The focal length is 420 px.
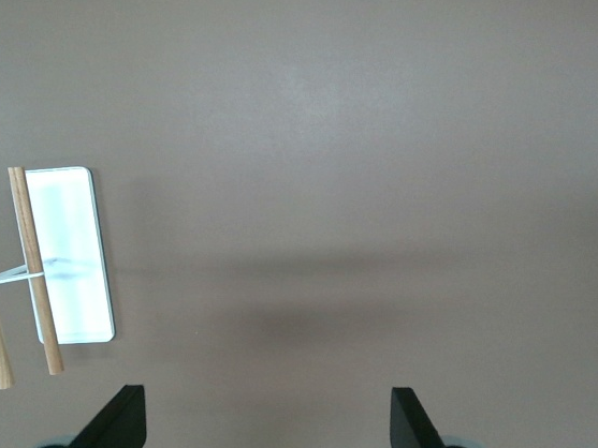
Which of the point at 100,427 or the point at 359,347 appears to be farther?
the point at 359,347

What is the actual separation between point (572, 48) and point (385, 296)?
372 mm

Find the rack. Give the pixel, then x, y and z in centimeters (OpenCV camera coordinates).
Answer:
(71, 251), at (-30.7, 3.7, 55.5)

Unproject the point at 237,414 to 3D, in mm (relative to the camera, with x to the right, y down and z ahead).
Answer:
(-87, 271, 579)

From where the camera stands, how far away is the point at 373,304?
1.803 feet

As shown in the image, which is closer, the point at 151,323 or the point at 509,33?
the point at 509,33

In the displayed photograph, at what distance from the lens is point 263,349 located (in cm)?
56.5

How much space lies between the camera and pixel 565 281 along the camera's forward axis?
0.53 metres

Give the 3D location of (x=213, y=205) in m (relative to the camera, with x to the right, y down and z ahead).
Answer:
(-0.112, -0.024, 0.542)

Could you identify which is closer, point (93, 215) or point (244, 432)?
point (93, 215)

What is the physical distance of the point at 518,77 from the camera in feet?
1.66

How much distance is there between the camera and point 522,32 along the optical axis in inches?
19.60

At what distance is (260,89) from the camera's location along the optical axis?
0.52 m

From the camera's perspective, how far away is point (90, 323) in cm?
56.7

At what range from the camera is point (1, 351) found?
1.464 ft

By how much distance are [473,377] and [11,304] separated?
0.65 meters

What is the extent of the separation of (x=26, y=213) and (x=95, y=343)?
22.0 centimetres

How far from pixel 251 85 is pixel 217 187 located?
0.440 feet
